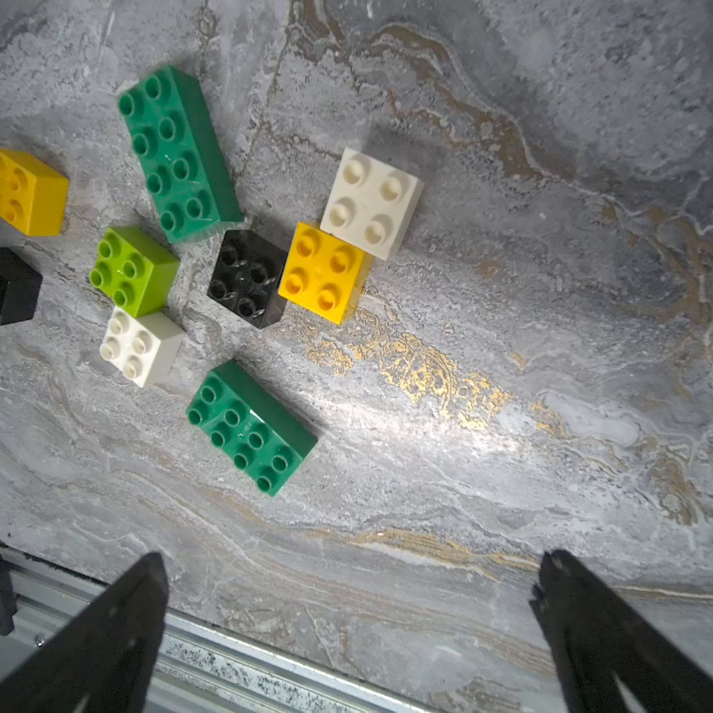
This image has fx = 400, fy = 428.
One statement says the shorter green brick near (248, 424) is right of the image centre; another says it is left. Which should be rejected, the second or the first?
the first
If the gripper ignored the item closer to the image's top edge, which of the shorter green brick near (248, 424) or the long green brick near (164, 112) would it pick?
the shorter green brick
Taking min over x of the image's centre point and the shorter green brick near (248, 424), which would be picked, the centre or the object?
the object
